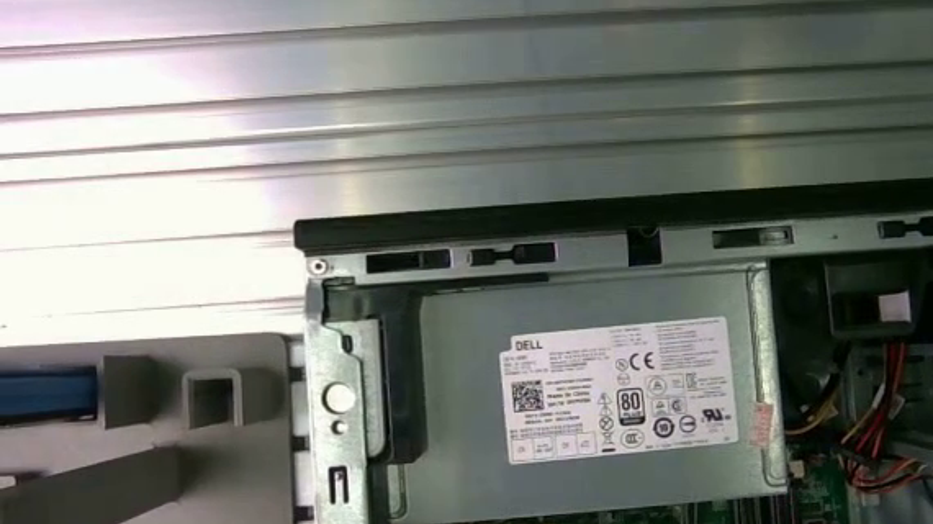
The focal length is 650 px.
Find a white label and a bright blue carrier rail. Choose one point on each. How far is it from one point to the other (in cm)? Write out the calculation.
White label: at (621, 392), depth ≈ 21.6 cm
Bright blue carrier rail: at (48, 395), depth ≈ 29.4 cm
Gap in the image plane ≈ 25.1 cm
Depth gap = 29.4 - 21.6 = 7.8 cm
Total distance = √(gap in the image plane² + depth gap²) = √(25.1² + 7.8²) = 26.3 cm
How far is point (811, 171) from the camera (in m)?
0.38
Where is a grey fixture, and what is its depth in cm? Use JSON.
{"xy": [166, 490], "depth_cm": 34.8}
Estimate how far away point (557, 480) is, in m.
0.21
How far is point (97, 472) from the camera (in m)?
0.29
